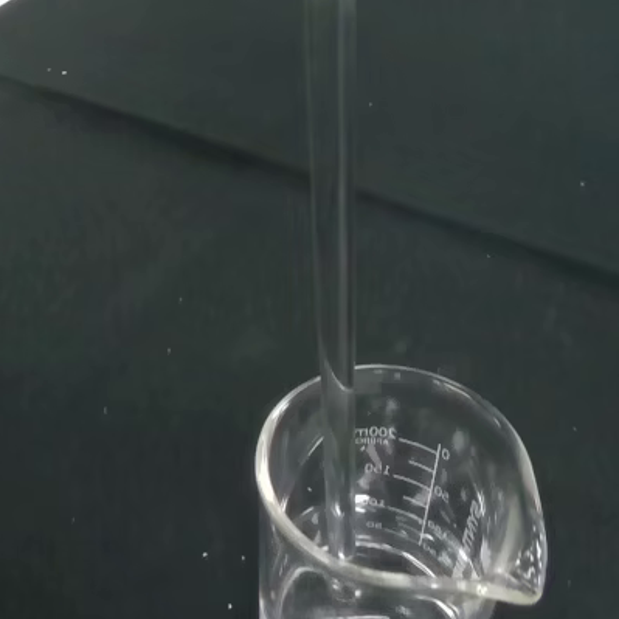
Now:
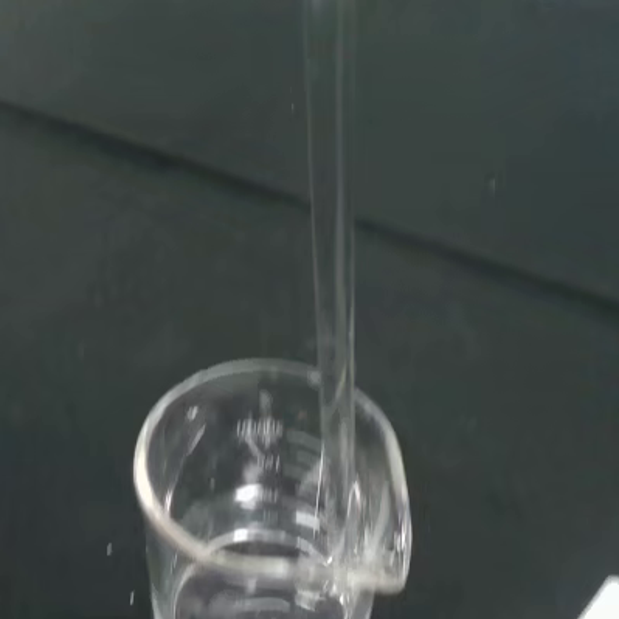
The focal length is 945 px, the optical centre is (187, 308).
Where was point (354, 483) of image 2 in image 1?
[478, 496]
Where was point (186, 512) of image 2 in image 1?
[300, 517]
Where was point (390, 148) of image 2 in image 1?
[476, 147]
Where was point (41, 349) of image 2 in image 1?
[128, 350]
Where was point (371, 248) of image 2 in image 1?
[461, 251]
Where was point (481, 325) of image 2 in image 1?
[580, 331]
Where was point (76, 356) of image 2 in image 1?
[164, 356]
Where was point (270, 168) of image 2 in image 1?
[353, 167]
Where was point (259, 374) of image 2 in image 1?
[382, 379]
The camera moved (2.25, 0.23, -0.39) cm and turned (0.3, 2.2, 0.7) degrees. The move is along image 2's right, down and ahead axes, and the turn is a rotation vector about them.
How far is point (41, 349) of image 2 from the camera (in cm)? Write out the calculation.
In image 1: (128, 350)
Lens distortion: small
Without the rotation = (128, 350) rotated by (-0.3, -2.2, -0.7) degrees = (92, 356)
Shift in x = 92 − 41 = 51 px
Pixels from centre = 92 − 187 = -95 px
Depth = (focal length × move right − pixels from centre × move ahead) / shift = (945 × 2.25 − (-95) × (-0.39)) / 51 = (2126.25 − 37.05) / 51 = 2089.2 / 51 = 41.0 cm
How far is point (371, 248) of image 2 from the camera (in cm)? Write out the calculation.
In image 1: (461, 251)
Lens distortion: small
Without the rotation = (461, 251) rotated by (-0.3, -2.2, -0.7) degrees = (421, 253)
Shift in x = 421 − 371 = 50 px
Pixels from centre = 421 − 187 = 234 px
Depth = (focal length × move right − pixels from centre × move ahead) / shift = (945 × 2.25 − 234 × (-0.39)) / 50 = (2126.25 − (-91.26)) / 50 = 2217.51 / 50 = 44.4 cm
